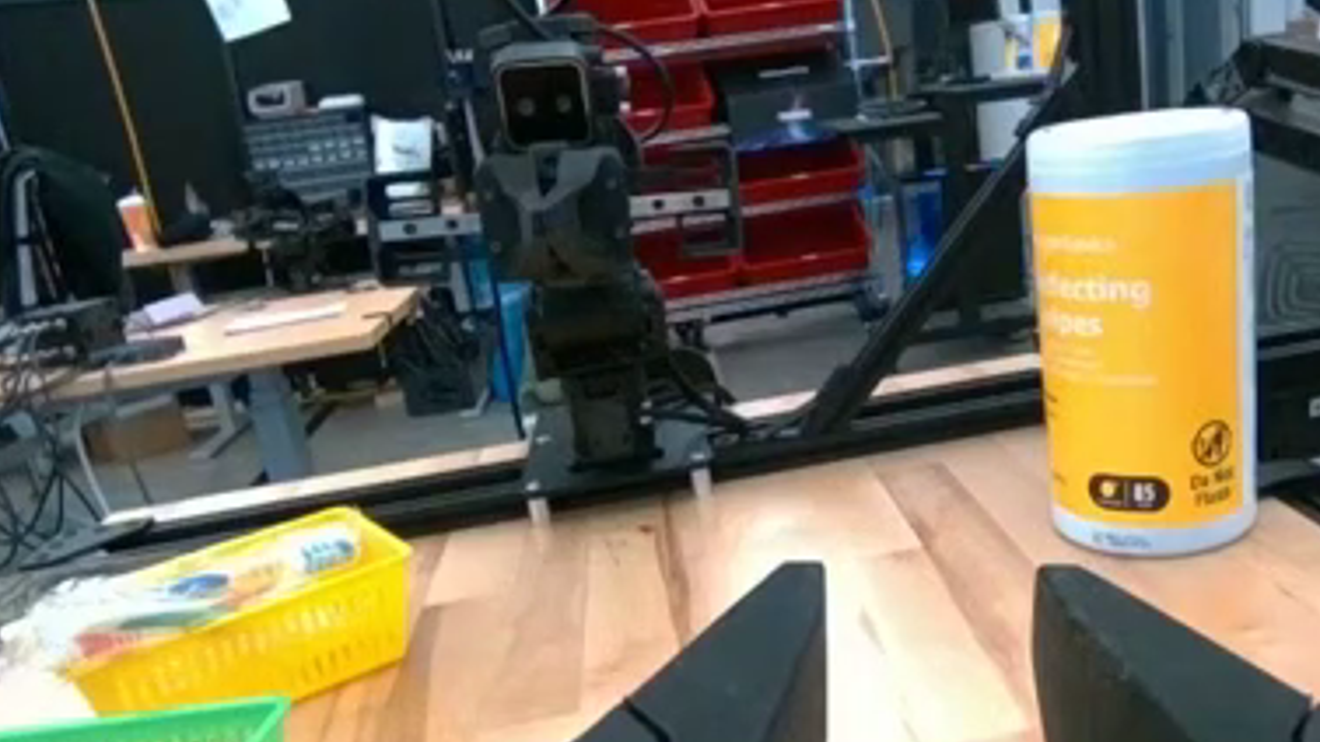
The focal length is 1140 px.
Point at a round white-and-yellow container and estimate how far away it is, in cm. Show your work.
Pixel: (1139, 176)
Opposite edges: (1040, 334), (1250, 331)
Size in pixels = √((1250 − 1040)² + (334 − 331)²) = 210 px
True size ≈ 9.9 cm
Distance from the camera = focal length × true size / size in pixels = 1140 × 9.9 / 210 = 53.7 cm
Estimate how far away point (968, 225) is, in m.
0.759
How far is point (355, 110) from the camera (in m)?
3.977
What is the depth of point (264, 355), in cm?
193.4
